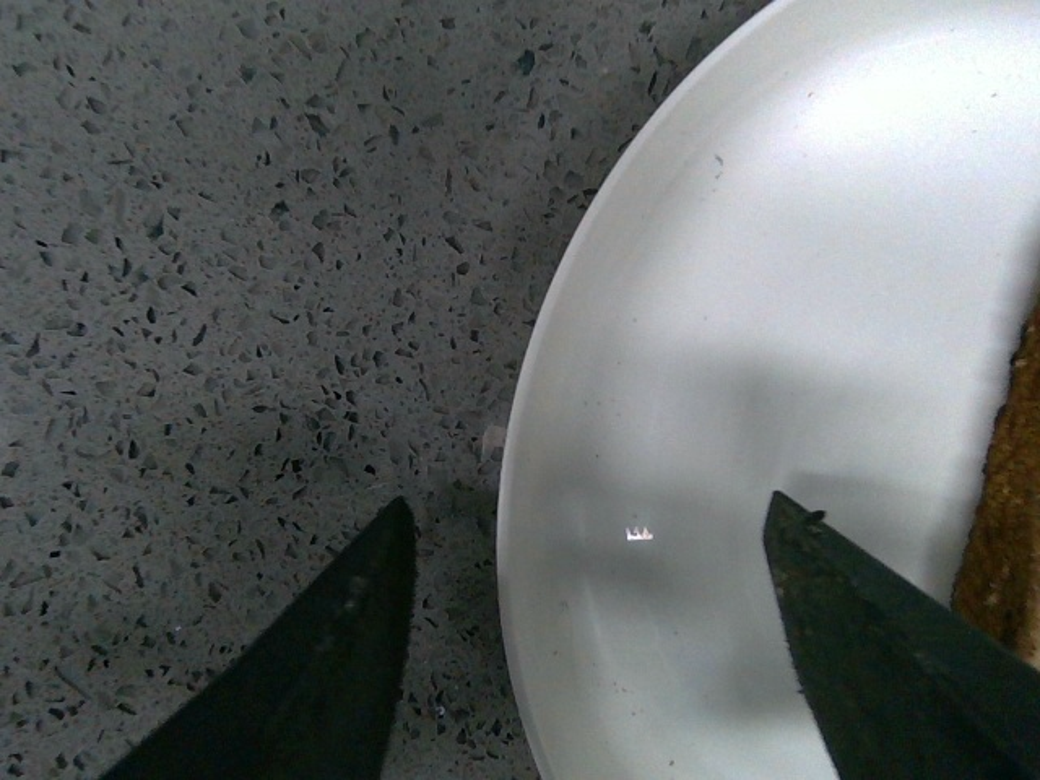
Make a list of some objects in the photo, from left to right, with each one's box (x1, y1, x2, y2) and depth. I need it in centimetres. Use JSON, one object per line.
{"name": "white plate", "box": [499, 0, 1040, 780], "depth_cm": 10.9}
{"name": "brown bread slice", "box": [952, 304, 1040, 668], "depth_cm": 10.4}

